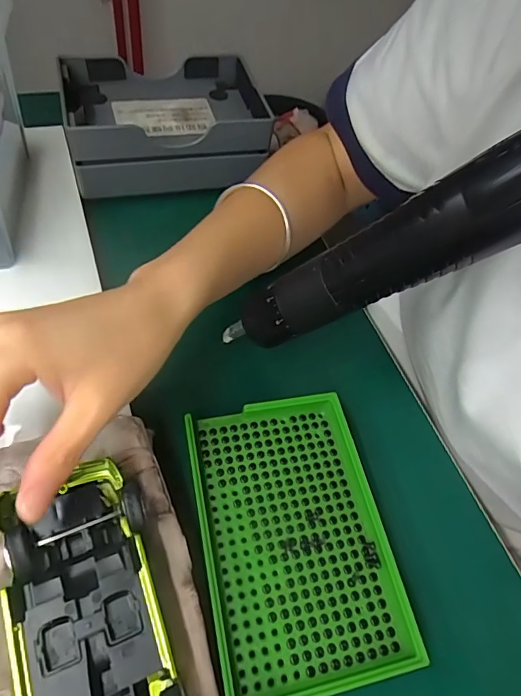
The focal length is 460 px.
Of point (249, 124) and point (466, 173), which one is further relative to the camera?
point (249, 124)

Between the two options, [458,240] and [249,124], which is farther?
[249,124]

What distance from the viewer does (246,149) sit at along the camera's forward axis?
36.3 cm

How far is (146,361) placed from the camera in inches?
7.90

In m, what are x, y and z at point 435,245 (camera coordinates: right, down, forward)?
(0.075, -0.044, 0.195)

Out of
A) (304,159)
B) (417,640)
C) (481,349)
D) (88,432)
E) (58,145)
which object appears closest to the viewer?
(88,432)

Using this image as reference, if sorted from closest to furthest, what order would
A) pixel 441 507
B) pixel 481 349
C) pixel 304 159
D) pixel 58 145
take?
pixel 481 349 → pixel 441 507 → pixel 304 159 → pixel 58 145

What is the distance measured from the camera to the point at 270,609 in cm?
21.5

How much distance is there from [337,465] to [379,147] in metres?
0.192

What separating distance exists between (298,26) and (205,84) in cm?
33.5

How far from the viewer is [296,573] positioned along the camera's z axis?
224 mm

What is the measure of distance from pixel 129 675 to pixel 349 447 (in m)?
0.153

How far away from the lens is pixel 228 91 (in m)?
0.406

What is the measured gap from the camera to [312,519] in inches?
9.43

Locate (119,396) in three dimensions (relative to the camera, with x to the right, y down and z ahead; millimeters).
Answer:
(-59, 20, 191)

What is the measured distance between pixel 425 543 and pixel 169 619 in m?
0.153

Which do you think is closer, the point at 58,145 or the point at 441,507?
the point at 441,507

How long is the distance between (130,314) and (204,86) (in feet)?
0.963

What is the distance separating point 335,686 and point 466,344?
0.556 feet

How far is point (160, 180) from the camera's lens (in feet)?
1.199

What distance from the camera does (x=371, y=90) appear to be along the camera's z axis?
26.5 centimetres

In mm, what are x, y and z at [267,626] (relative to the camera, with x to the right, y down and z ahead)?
(3, 128, 211)

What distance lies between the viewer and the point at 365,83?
0.885 feet
